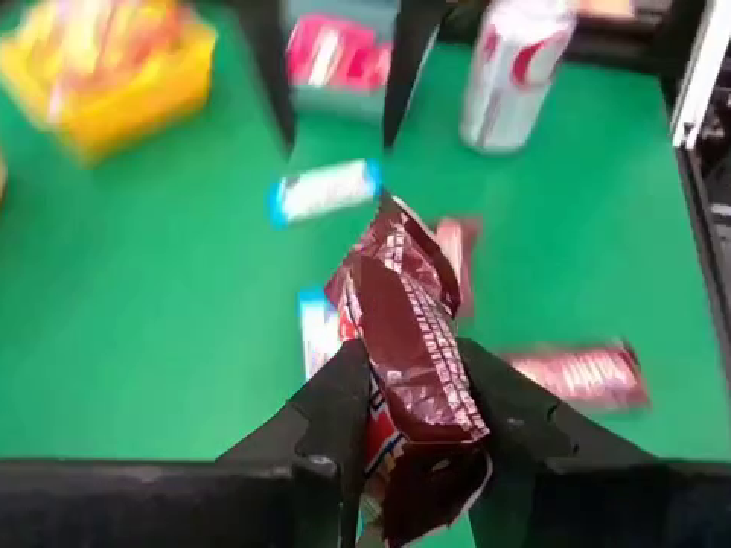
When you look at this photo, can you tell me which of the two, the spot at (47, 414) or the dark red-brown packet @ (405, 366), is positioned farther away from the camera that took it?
the spot at (47, 414)

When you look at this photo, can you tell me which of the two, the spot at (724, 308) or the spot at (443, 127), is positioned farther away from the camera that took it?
the spot at (443, 127)

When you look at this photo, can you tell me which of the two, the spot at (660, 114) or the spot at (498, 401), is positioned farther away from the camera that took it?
the spot at (660, 114)

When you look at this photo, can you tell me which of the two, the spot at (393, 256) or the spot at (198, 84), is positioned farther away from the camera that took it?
the spot at (198, 84)

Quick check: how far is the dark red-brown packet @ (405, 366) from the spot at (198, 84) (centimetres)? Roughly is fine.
Straight line: 43 centimetres.

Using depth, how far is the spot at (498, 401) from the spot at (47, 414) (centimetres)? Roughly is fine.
I get 31 centimetres.

